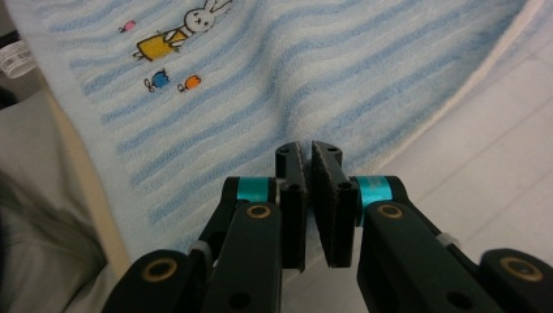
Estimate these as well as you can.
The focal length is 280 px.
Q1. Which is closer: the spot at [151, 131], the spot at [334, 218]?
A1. spot at [334, 218]

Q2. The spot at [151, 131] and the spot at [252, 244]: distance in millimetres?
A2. 106

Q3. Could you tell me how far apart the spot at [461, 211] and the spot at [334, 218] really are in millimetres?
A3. 61

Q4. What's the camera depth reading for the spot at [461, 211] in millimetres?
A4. 104

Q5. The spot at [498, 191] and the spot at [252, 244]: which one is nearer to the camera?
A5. spot at [252, 244]

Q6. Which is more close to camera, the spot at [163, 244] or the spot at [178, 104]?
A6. spot at [163, 244]

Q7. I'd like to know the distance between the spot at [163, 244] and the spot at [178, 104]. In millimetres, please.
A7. 76

